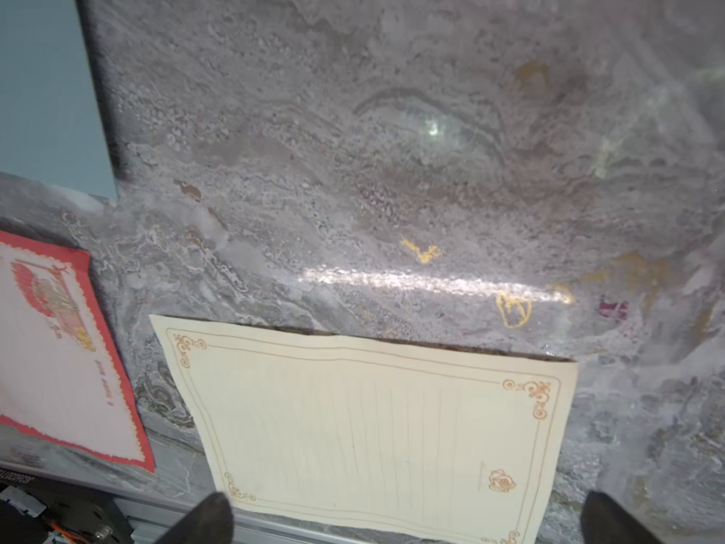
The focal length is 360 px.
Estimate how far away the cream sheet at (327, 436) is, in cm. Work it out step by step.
Physical size ≈ 20.9 cm
Opposite edges: (195, 421), (556, 462)
Size in the image = √((556 - 195)² + (462 - 421)²) = 363 px
Distance from the camera = focal length × physical size / size in the image = 360 × 20.9 / 363 = 20.7 cm
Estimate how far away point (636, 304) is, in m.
0.132
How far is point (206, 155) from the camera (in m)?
0.139
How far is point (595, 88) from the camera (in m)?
0.104
